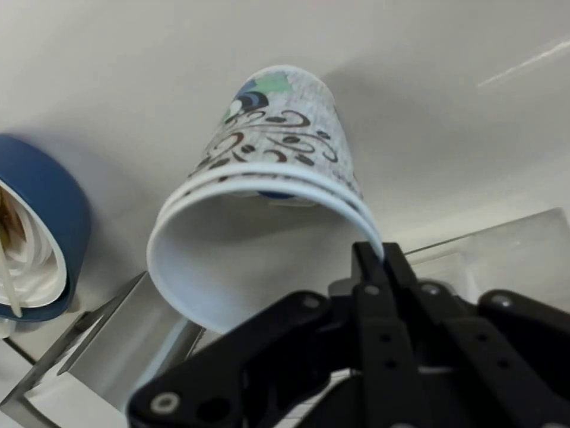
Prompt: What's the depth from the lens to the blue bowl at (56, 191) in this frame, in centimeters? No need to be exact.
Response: 34 centimeters.

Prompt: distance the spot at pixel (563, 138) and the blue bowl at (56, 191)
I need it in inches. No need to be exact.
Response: 14 inches.

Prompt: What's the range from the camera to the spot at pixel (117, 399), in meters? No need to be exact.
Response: 0.34 meters.

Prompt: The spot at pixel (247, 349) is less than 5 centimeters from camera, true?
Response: No.

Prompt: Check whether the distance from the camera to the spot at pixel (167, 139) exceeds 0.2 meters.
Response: Yes.

